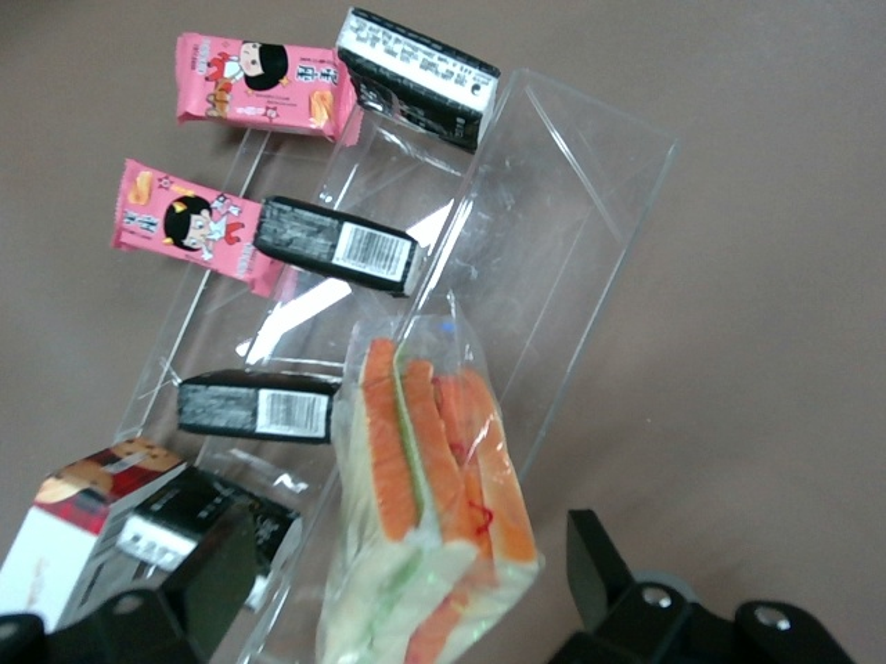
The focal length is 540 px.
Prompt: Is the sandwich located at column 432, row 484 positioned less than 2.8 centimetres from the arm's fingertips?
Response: yes

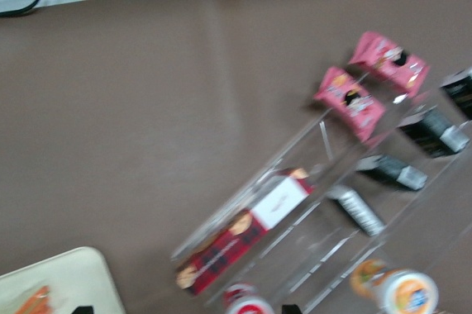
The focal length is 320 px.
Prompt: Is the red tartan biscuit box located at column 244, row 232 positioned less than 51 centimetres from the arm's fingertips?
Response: yes

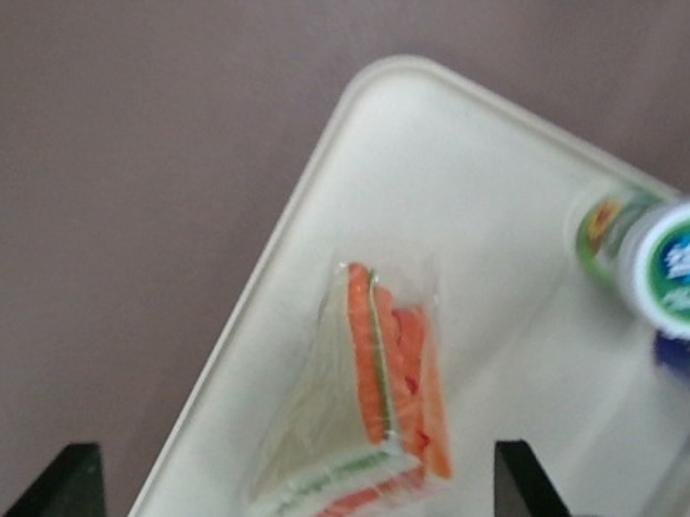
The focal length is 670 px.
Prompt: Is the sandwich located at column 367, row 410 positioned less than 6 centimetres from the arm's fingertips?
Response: no

